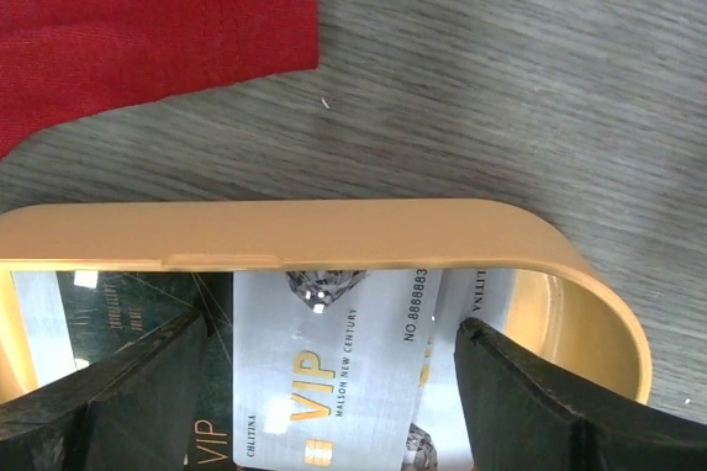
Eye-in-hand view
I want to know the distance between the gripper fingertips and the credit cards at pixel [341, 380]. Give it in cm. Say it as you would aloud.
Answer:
Two centimetres.
